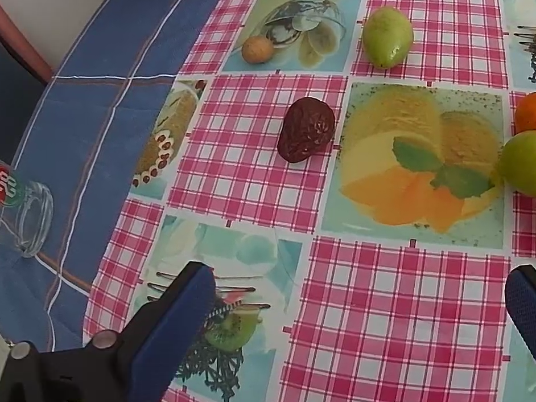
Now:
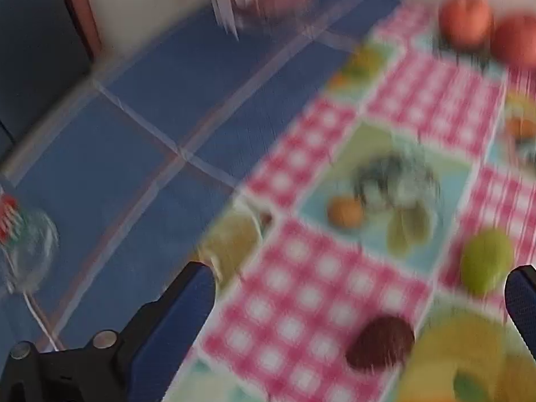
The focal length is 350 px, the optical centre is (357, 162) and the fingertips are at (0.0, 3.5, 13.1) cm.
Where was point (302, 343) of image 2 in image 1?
[245, 161]
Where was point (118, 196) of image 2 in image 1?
[88, 133]
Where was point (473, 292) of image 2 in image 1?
[389, 69]
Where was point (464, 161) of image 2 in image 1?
out of view
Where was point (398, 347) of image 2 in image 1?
[317, 122]
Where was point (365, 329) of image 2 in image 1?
[286, 120]
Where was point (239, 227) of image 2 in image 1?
[181, 101]
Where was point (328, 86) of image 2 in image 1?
out of view
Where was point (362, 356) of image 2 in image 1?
[291, 144]
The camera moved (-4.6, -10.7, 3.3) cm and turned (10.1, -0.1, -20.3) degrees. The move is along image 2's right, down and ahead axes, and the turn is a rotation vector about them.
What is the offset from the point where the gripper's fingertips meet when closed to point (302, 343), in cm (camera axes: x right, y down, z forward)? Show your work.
In image 1: (245, 161)
Lens distortion: too large to triangulate
Depth ≈ 20.9 cm
Right of the camera ≈ -3.7 cm
Down from the camera ≈ 12.1 cm
From the fingertips = (right, down, depth) − fingertips = (-3.7, 12.1, 20.9) − (0.0, 3.5, 13.1) = (-3.7, 8.6, 7.8) cm
Between the fingers? no
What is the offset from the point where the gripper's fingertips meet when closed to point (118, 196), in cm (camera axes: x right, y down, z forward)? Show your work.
In image 1: (88, 133)
Lens distortion: too large to triangulate
Depth ≈ 26.4 cm
Right of the camera ≈ -21.7 cm
Down from the camera ≈ 3.1 cm
From the fingertips = (right, down, depth) − fingertips = (-21.7, 3.1, 26.4) − (0.0, 3.5, 13.1) = (-21.7, -0.4, 13.3) cm
Between the fingers? no
